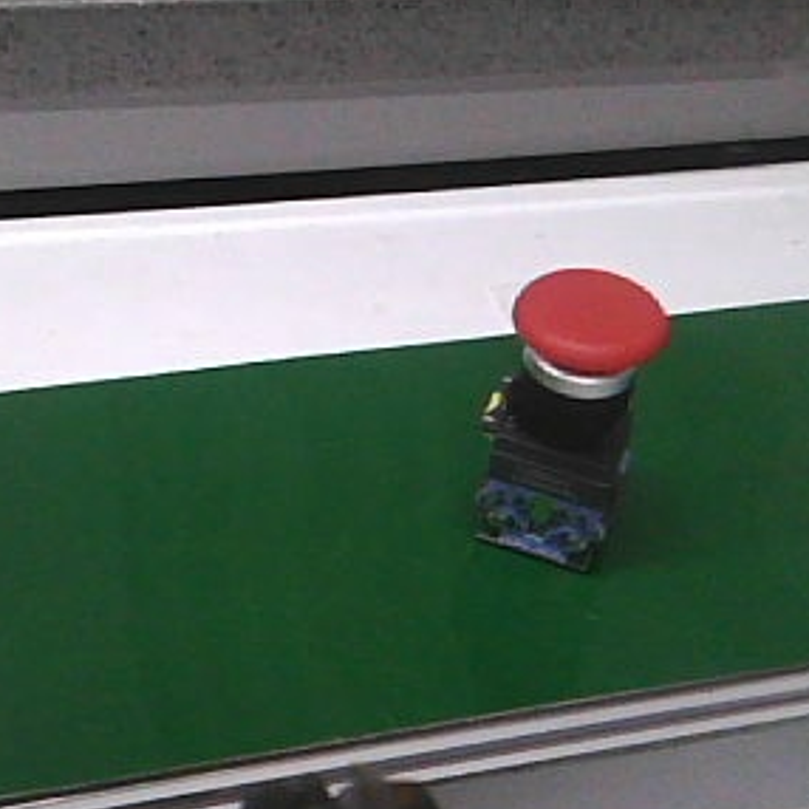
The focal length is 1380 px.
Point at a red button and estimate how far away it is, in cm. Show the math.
Location: (586, 321)
Edge pixels: (516, 322), (668, 322)
Size in pixels = 668 - 516 = 152 px
Physical size ≈ 3.7 cm
Depth = focal length · physical size / size in pixels = 1380 · 3.7 / 152 = 33.6 cm
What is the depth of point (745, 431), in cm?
42.5
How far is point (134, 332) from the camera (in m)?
0.554
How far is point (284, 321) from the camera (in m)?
0.566
